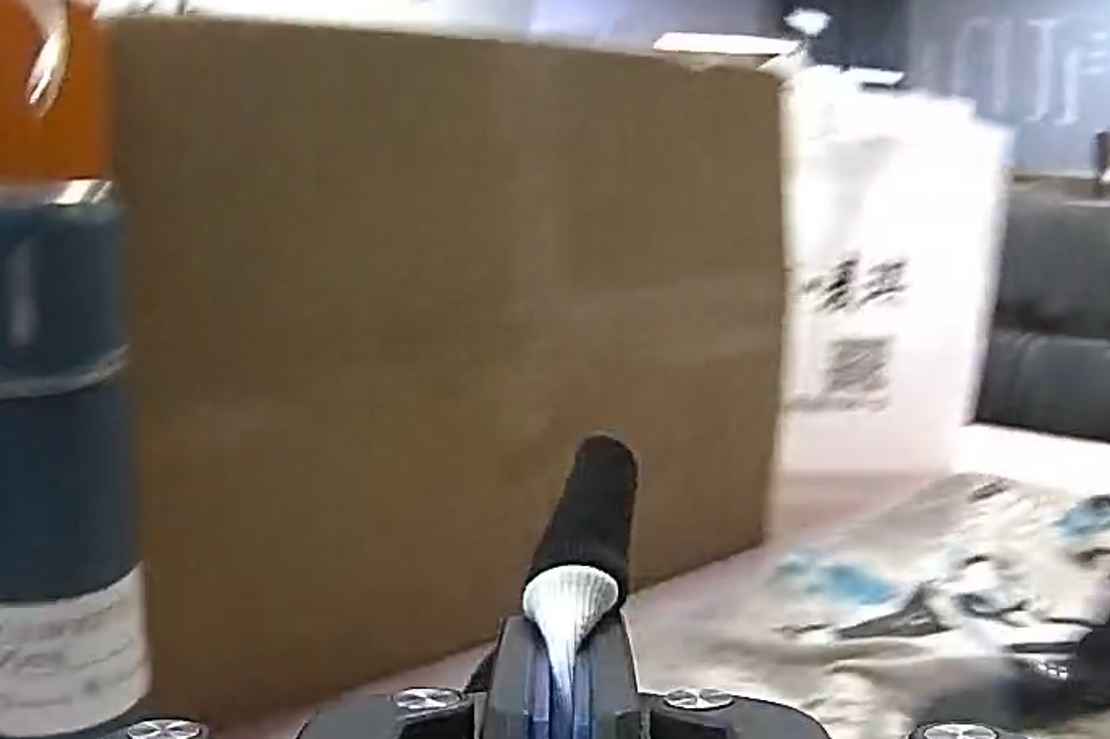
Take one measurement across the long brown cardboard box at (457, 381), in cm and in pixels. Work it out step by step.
Actual size ≈ 28.4 cm
Edges: (441, 36), (470, 643)
Size in pixels = sqrt((470 - 441)^2 + (643 - 36)^2) = 608 px
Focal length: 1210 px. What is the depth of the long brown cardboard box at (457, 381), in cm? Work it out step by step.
Distance from the camera = focal length * actual size / size in pixels = 1210 * 28.4 / 608 = 56.5 cm
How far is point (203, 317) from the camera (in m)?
0.449
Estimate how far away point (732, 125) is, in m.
0.657
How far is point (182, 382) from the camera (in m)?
0.447
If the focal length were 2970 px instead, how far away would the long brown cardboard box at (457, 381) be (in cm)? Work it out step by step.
Distance from the camera = focal length * actual size / size in pixels = 2970 * 28.4 / 608 = 138.7 cm
